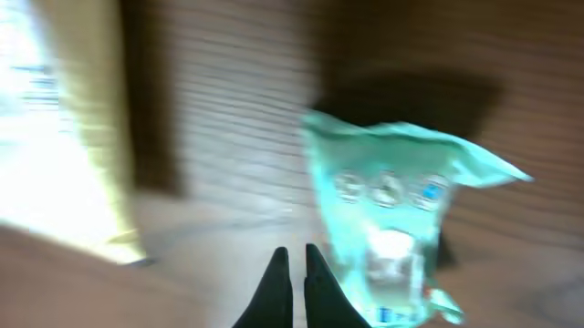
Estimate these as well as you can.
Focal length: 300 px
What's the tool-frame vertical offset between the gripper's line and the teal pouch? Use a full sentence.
In the tool frame, the up-or-down offset from the tool line to the teal pouch is 0.9 inches up.
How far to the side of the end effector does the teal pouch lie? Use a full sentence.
Compared with the fingertips, the teal pouch sits off to the side by 1.5 inches right.
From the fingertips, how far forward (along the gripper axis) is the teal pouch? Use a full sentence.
The axial distance from the jaws to the teal pouch is 1.1 inches.
